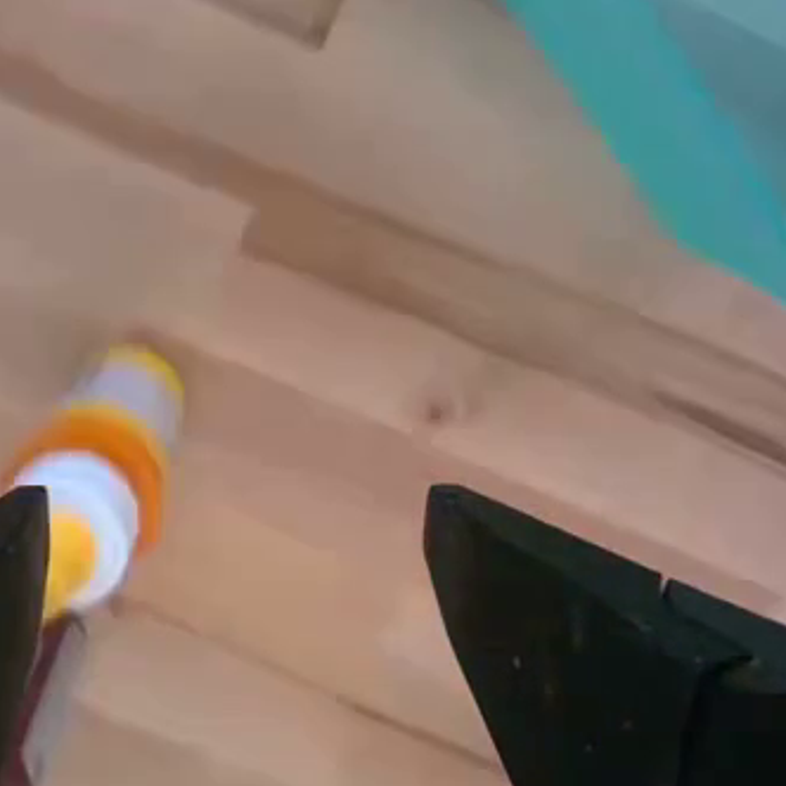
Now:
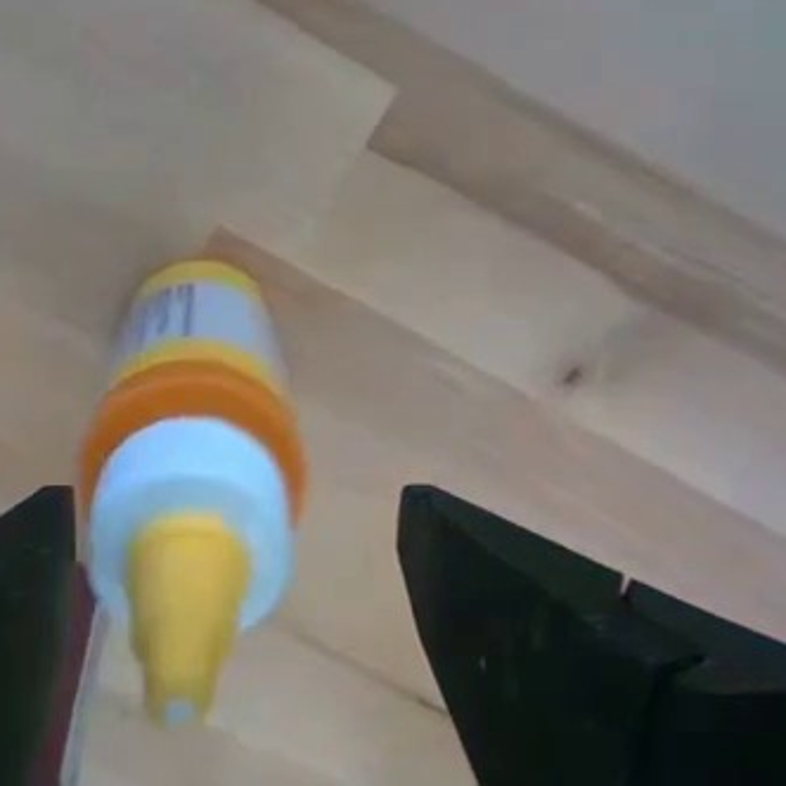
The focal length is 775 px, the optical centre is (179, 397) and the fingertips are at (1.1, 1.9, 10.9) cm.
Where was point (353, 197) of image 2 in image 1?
[232, 289]
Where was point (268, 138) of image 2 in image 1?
[161, 252]
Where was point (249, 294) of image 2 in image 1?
[153, 368]
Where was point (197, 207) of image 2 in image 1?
[113, 306]
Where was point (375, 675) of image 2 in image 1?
[307, 681]
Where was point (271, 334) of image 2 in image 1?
[165, 397]
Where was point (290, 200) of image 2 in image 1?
[183, 294]
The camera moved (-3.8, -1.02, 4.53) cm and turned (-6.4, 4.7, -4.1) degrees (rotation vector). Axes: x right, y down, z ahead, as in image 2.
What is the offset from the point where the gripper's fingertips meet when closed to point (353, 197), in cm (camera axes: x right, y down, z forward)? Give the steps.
Match in image 1: (232, 289)
Lens distortion: small
With the camera's turn undone = (232, 289) rotated by (6.4, -4.7, 4.1) degrees = (180, 201)
Parallax in x = 180 − 353 = -173 px
Pixels from centre = 180 − 179 = 1 px
Depth = (focal length × move right − pixels from centre × move ahead) ÷ parallax = (775 × (-3.8) − 1 × 4.53) ÷ (-173) = (-2945 − 4.53) ÷ (-173) = -2949.53 ÷ (-173) = 17.0 cm
Right of the camera = (x − centre x) × depth ÷ focal length = (353 − 179) × 17.0 ÷ 775 = 3.8 cm
Down from the camera = (y − centre y) × depth ÷ focal length = (197 − 397) × 17.0 ÷ 775 = -4.4 cm
Offset = (right, down, depth) − fingertips = (3.8, -4.4, 17.0) − (1.1, 1.9, 10.9) = (2.7, -6.3, 6.1) cm
Between the fingers? no
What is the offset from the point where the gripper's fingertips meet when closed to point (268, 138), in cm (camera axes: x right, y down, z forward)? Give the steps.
Match in image 1: (161, 252)
Lens distortion: small
With the camera's turn undone = (161, 252) rotated by (6.4, -4.7, 4.1) degrees = (110, 156)
Parallax in x = 110 − 268 = -158 px
Pixels from centre = 110 − 179 = -69 px
Depth = (focal length × move right − pixels from centre × move ahead) ÷ parallax = (775 × (-3.8) − (-69) × 4.53) ÷ (-158) = (-2945 − (-312.57)) ÷ (-158) = -2632.43 ÷ (-158) = 16.7 cm
Right of the camera = (x − centre x) × depth ÷ focal length = (268 − 179) × 16.7 ÷ 775 = 1.9 cm
Down from the camera = (y − centre y) × depth ÷ focal length = (138 − 397) × 16.7 ÷ 775 = -5.6 cm
Offset = (right, down, depth) − fingertips = (1.9, -5.6, 16.7) − (1.1, 1.9, 10.9) = (0.8, -7.5, 5.8) cm
Between the fingers? no
